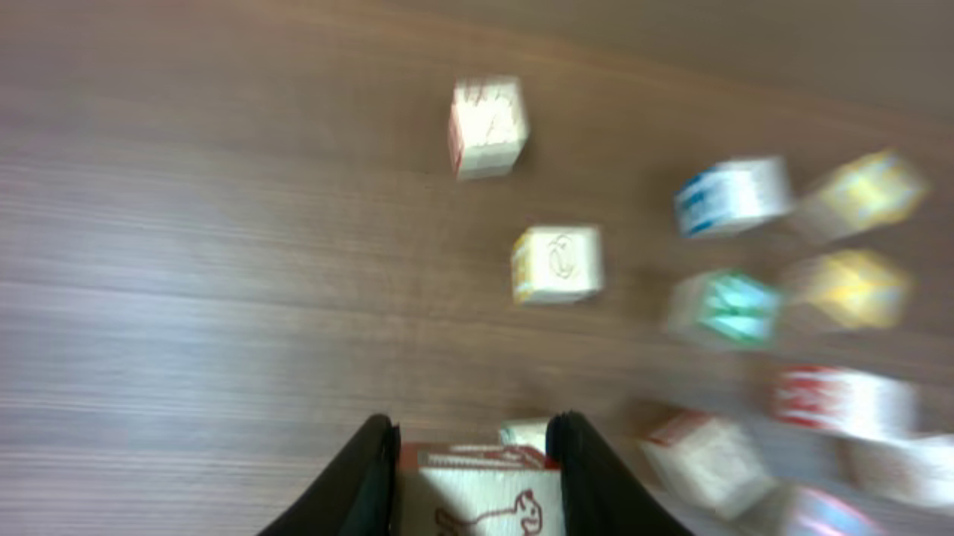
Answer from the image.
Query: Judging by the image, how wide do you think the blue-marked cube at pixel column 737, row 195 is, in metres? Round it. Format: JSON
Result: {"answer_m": 0.04}
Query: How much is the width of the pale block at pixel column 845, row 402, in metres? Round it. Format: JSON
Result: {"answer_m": 0.03}
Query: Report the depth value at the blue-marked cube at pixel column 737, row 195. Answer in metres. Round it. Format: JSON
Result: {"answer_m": 0.26}
